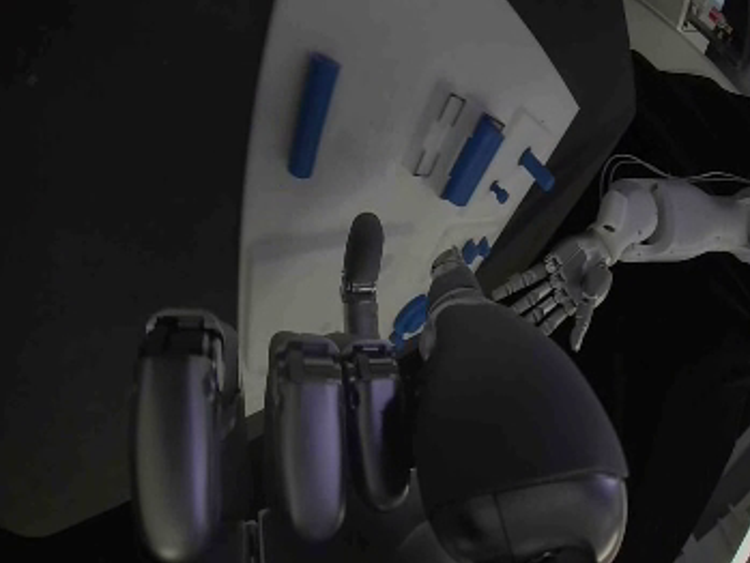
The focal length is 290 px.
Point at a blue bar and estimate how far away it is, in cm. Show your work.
Location: (321, 78)
Edges: (301, 176), (326, 56)
Apparent size = sqrt((326 - 301)**2 + (176 - 56)**2) = 123 px
Actual size ~ 4.9 cm
Distance from the camera = focal length * actual size / apparent size = 290 * 4.9 / 123 = 11.6 cm
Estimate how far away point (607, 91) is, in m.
0.349
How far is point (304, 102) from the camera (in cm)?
11.6
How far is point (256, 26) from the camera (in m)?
0.091
